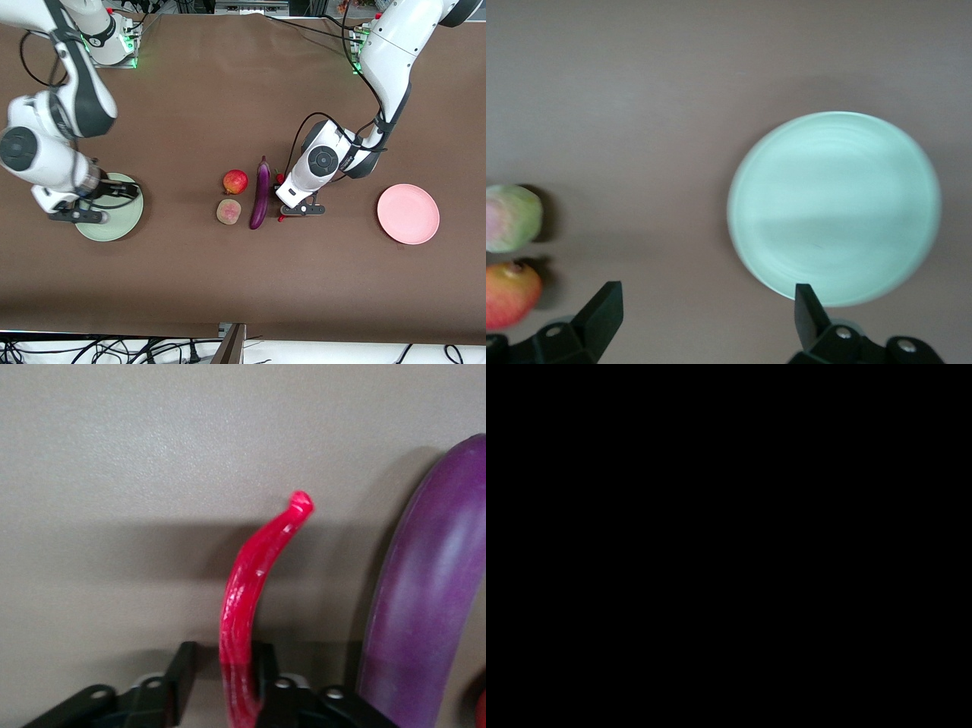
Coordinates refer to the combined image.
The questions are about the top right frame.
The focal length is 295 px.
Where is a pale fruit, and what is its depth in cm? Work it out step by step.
Location: (510, 217)
Edges: (514, 185), (514, 250)
Span in pixels = 250 - 185 = 65 px
Physical span ≈ 7.5 cm
Distance = focal length × physical span / span in pixels = 295 × 7.5 / 65 = 34.0 cm
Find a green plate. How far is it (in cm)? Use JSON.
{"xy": [835, 205], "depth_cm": 34.3}
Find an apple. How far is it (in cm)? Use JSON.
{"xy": [509, 292], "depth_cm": 34.1}
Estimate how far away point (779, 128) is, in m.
0.328
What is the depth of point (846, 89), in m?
0.327
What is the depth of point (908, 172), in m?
0.328
